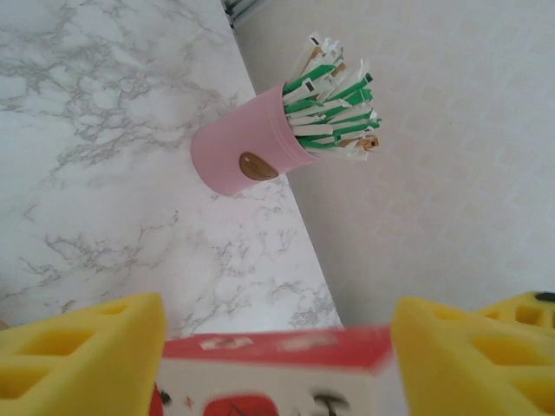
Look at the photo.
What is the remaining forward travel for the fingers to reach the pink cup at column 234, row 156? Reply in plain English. Projected onto the approach axis, the distance from the fingertips to the pink cup at column 234, row 156 comes to 0.327 metres.
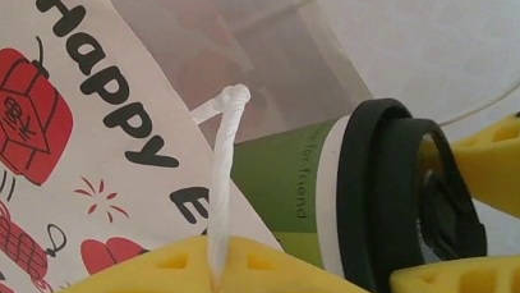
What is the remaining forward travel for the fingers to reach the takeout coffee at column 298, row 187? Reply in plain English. Projected onto the approach axis, the distance from the fingertips to the takeout coffee at column 298, row 187 comes to 0.071 metres.
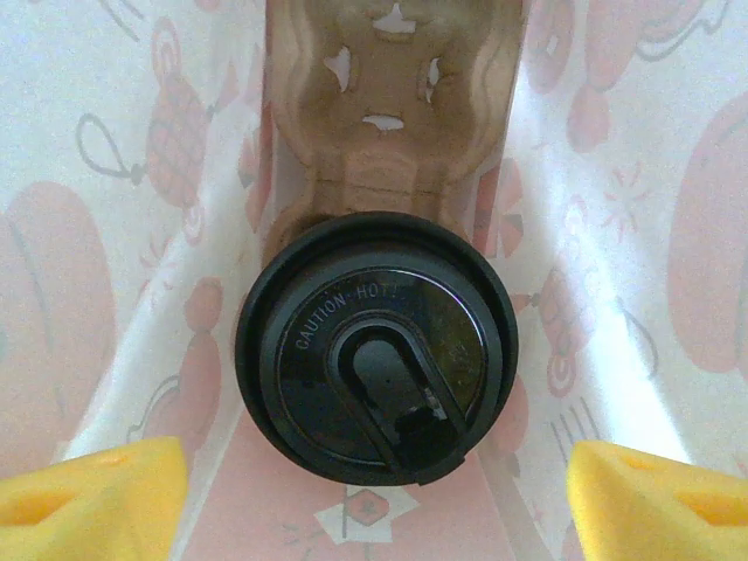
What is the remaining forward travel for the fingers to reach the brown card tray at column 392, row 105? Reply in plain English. Projected onto the approach axis, the distance from the fingertips to the brown card tray at column 392, row 105 comes to 0.179 metres.
